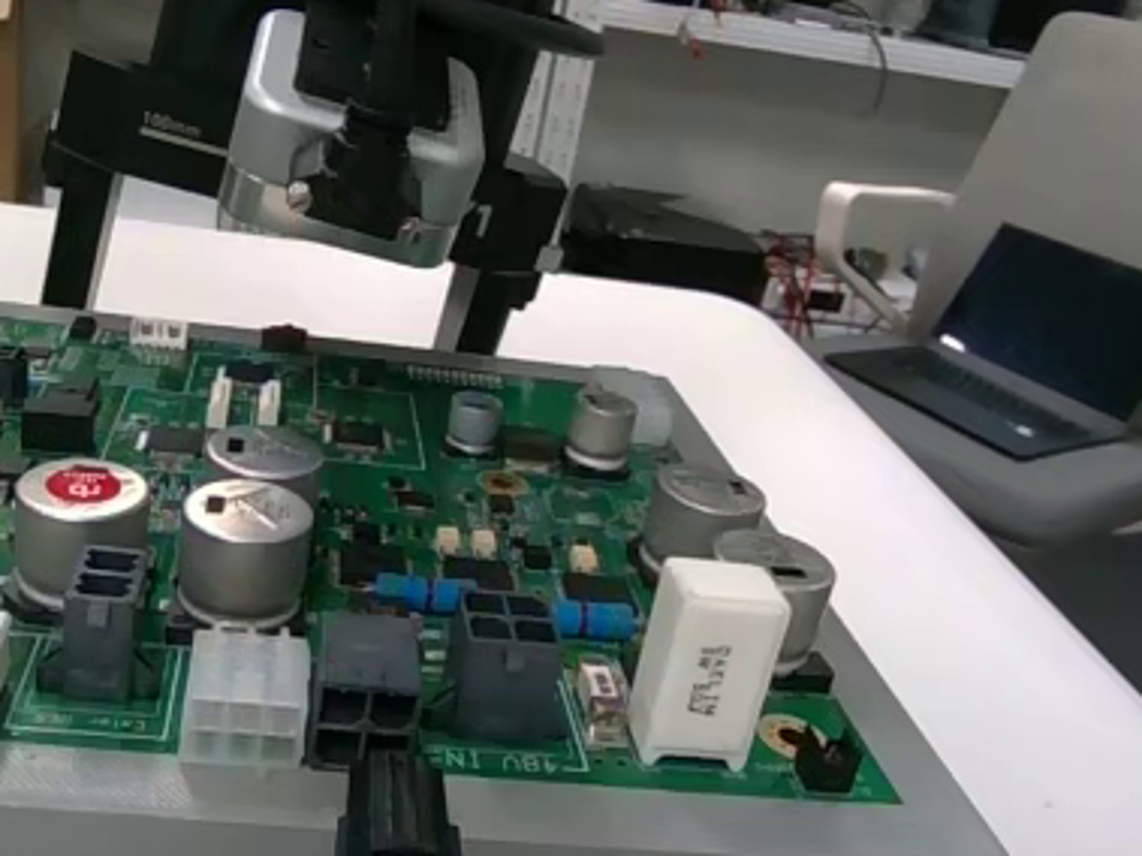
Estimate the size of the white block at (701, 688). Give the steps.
Physical span ~ 2.5 cm
Endpoints: (685, 755), (732, 565)
Span in the image = sqrt((732 - 685)**2 + (755 - 565)**2) = 196 px
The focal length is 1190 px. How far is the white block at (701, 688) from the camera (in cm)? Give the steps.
Depth = focal length * physical span / span in the image = 1190 * 2.5 / 196 = 15.2 cm
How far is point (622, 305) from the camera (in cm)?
87.0
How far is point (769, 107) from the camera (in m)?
3.048
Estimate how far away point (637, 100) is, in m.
3.003
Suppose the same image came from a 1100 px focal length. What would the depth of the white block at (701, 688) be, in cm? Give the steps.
Depth = focal length * physical span / span in the image = 1100 * 2.5 / 196 = 14.0 cm
